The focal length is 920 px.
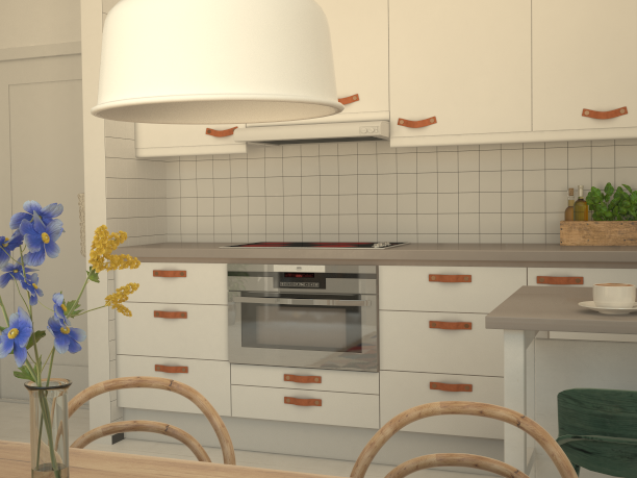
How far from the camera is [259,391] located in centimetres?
412

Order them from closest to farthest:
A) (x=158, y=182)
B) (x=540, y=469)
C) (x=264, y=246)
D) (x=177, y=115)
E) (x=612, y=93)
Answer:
(x=177, y=115), (x=540, y=469), (x=612, y=93), (x=264, y=246), (x=158, y=182)

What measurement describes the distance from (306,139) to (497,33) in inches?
36.0

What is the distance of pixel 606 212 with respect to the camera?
402 cm

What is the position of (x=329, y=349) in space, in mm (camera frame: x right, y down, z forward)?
(45, 475, 3995)

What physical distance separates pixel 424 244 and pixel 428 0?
1085mm

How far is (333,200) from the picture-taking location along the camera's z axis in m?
4.55

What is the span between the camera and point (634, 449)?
1935 millimetres

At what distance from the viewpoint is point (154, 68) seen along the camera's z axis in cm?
74

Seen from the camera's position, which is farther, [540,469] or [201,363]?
[201,363]

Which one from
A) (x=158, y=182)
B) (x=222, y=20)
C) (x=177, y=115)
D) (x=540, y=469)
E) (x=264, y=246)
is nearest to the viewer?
(x=222, y=20)

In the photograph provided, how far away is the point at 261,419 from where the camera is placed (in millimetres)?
4179

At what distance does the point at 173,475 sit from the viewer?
1.29 meters

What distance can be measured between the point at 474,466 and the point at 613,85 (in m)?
2.77

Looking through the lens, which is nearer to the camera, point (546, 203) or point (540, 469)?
point (540, 469)

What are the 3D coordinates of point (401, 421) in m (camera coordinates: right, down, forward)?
(0.13, 0.28, 1.46)

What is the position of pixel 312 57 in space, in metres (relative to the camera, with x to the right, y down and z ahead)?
(-0.01, -0.15, 0.78)

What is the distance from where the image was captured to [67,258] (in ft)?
16.7

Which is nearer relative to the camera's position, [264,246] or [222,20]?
[222,20]

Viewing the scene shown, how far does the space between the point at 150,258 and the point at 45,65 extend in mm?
1534

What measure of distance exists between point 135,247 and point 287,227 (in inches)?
30.8

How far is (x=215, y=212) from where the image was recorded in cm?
475

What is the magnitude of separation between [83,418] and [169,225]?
1125 millimetres
